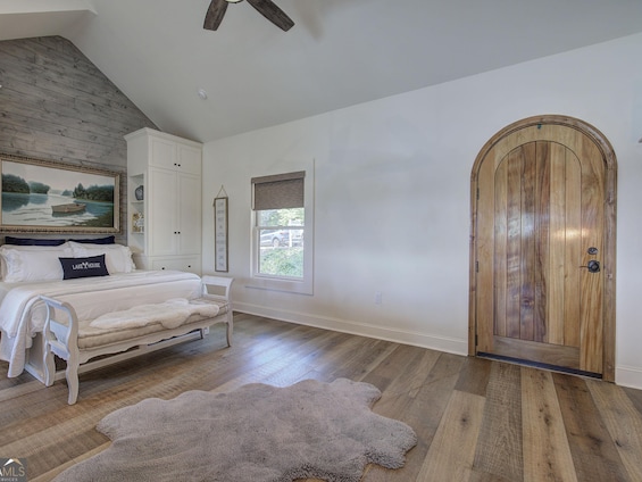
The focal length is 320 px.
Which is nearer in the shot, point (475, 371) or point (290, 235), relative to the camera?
point (475, 371)

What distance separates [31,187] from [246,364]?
3.45m

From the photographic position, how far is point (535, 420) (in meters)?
2.03

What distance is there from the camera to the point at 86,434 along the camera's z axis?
6.01 ft

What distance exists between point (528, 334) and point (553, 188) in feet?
4.23

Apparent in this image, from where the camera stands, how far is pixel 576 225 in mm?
2693

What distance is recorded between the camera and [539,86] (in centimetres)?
283

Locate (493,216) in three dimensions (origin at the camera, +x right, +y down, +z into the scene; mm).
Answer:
(1600, -227, 3022)

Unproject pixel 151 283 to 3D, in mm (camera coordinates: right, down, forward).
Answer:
(-1774, 445, 3370)

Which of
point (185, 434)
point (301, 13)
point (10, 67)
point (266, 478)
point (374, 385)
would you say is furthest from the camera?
point (10, 67)

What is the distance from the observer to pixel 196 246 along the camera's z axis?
5211mm

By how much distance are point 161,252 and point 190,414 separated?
323 cm

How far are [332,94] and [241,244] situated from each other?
7.96 feet

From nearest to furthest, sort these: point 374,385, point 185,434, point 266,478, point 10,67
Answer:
point 266,478
point 185,434
point 374,385
point 10,67

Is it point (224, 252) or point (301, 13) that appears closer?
point (301, 13)

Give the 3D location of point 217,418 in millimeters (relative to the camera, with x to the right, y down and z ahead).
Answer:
(-626, 1074, 1949)

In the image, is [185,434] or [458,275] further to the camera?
[458,275]

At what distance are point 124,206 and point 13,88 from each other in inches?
69.9

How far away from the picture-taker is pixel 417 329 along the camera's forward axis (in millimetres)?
3381

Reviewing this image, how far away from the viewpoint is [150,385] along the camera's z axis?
2443 mm

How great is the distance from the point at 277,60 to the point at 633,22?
118 inches

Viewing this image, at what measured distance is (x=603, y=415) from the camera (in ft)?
6.89

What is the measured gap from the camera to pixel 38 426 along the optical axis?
190 cm
